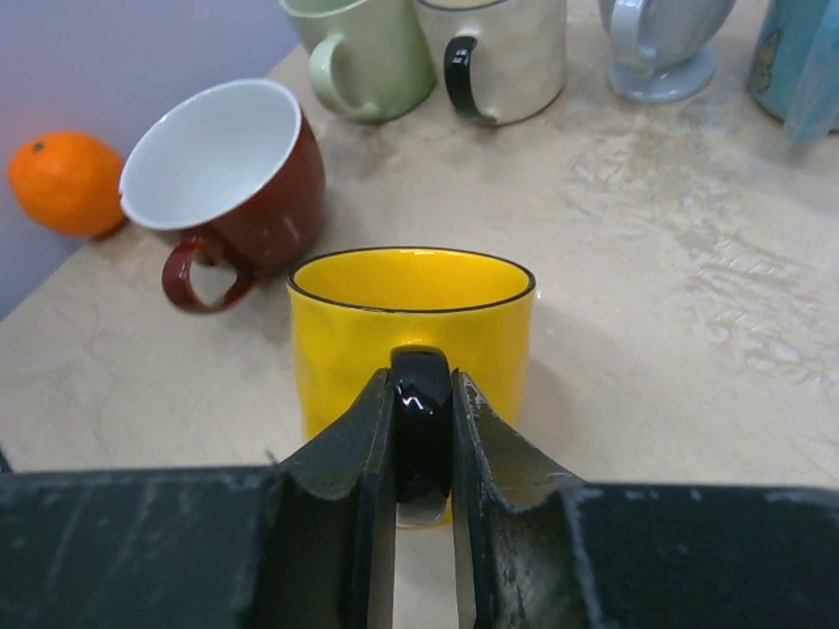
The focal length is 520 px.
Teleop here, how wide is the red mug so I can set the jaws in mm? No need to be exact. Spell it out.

ninety-six millimetres

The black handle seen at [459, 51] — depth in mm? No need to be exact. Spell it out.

two hundred seventy-one millimetres

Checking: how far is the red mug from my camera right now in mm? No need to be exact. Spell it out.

three hundred twenty-eight millimetres

